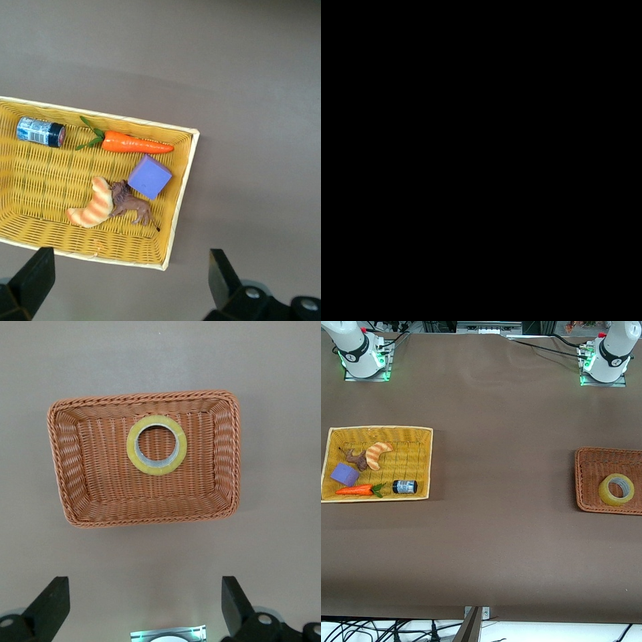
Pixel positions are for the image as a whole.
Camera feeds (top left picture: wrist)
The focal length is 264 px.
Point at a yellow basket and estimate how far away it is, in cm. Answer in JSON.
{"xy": [1, 199], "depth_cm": 55.0}
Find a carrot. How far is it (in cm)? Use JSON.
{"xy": [137, 143], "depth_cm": 53.0}
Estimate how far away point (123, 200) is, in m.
0.54
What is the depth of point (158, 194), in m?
0.56
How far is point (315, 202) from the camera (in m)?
0.58
